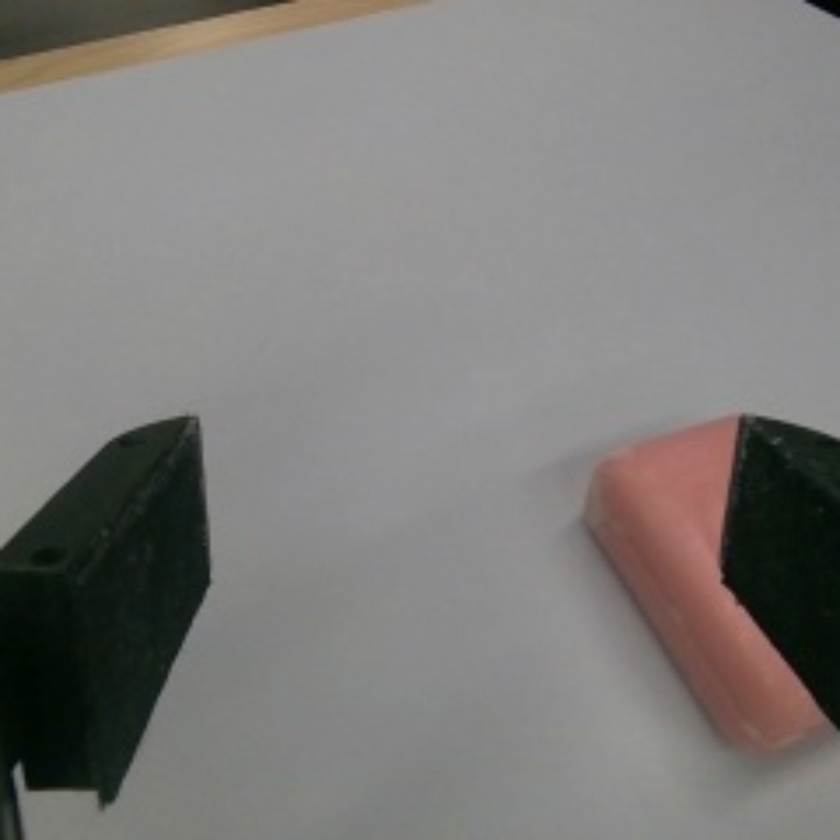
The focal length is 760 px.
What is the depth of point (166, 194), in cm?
30.0
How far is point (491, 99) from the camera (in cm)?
36.1
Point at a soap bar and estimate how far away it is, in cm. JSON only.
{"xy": [691, 586], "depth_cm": 17.8}
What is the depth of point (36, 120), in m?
0.326
